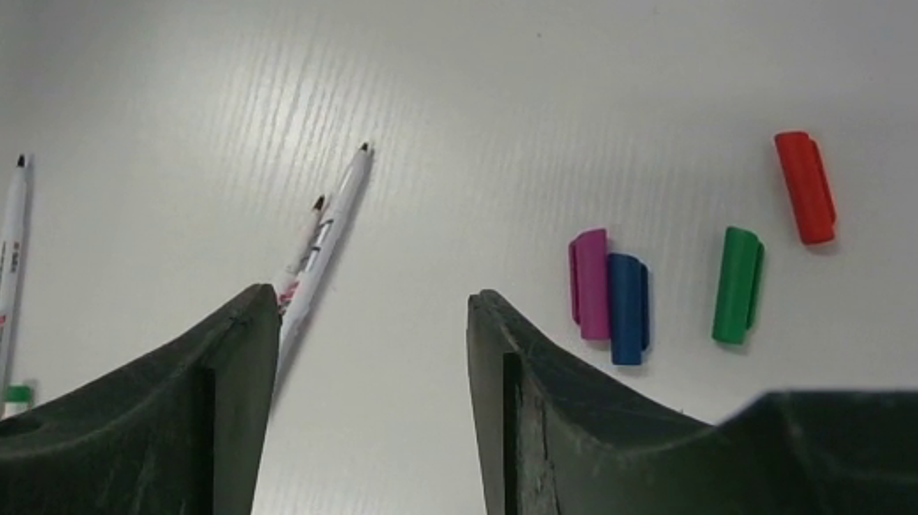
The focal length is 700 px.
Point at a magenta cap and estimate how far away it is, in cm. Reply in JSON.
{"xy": [590, 246], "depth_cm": 26.3}
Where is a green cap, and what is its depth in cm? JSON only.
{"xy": [744, 251], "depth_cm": 25.0}
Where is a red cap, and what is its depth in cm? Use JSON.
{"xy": [802, 163], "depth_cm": 25.1}
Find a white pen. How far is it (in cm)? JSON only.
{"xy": [2, 316], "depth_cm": 33.1}
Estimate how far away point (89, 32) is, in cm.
35.7
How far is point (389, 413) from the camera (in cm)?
27.9
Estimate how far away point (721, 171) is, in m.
0.266
